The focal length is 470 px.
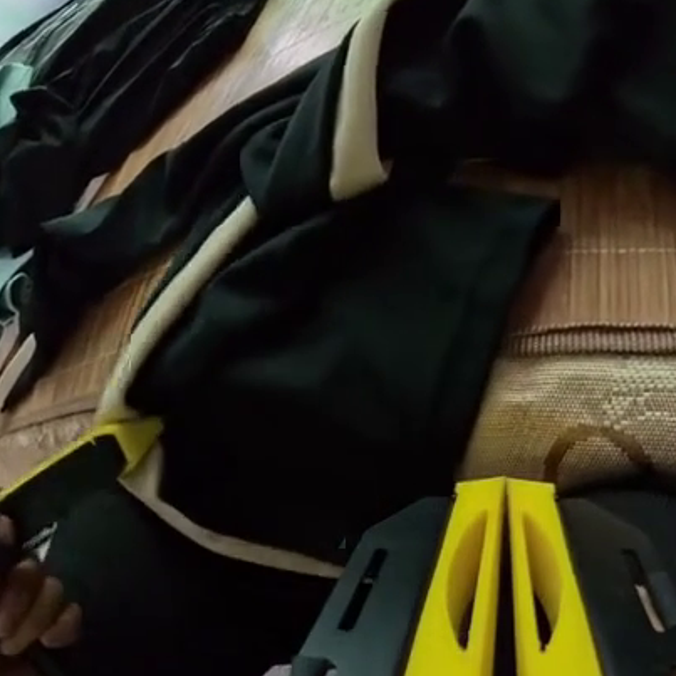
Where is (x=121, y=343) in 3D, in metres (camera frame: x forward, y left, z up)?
(0.448, 0.206, 0.007)

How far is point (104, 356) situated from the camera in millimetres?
465

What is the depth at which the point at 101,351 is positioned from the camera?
0.475 metres

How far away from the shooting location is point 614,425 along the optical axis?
0.163 m

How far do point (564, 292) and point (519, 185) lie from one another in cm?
7.5

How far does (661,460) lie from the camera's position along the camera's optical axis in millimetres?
152

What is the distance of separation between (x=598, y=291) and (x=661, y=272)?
0.030 metres

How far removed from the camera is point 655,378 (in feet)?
0.518

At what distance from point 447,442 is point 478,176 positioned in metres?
0.151

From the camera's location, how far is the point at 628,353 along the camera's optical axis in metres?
0.169

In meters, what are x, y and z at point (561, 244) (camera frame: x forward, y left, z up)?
(0.209, -0.100, 0.050)

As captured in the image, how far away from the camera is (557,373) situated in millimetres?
183

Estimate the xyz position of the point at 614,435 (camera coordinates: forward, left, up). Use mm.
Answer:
(163, -110, -34)

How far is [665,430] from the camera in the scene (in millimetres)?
150

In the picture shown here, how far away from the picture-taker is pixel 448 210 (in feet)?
0.777
